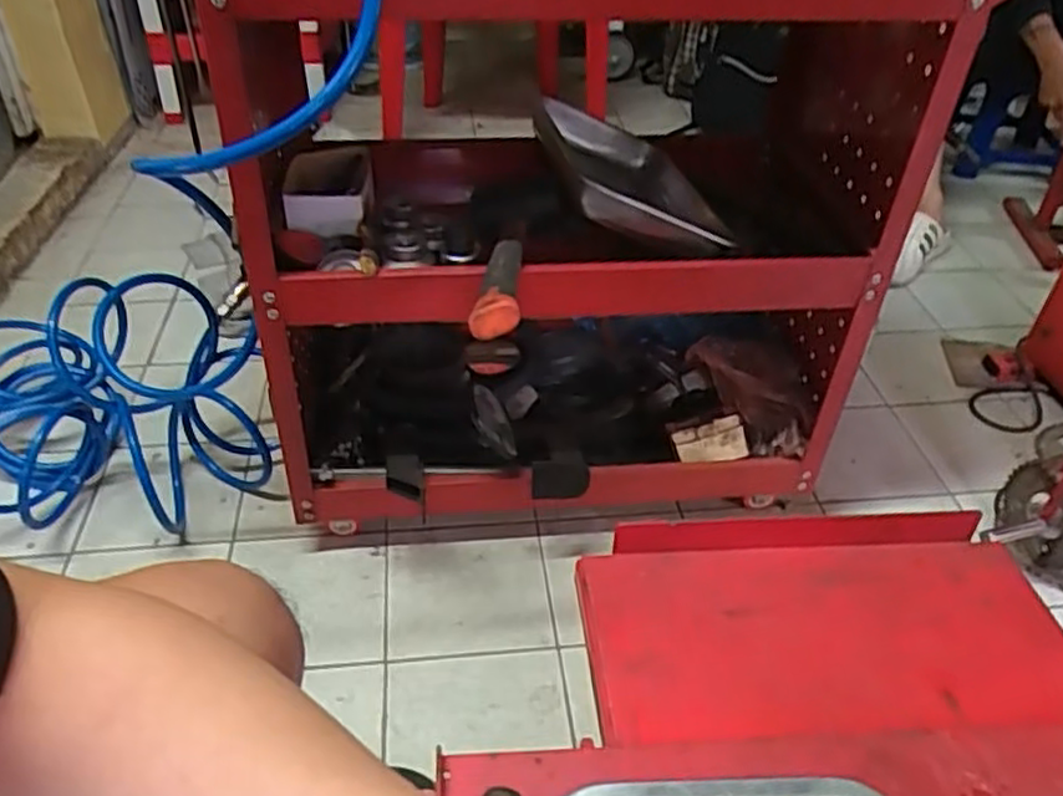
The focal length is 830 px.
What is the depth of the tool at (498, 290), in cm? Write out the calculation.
Edges: (519, 241), (484, 341)
Physical span parallel to the image plane ≈ 9.9 cm
Apparent span = √((519 − 484)² + (341 − 241)²) = 106 px
Depth = focal length × physical span ÷ apparent span = 830 × 9.9 ÷ 106 = 77.5 cm
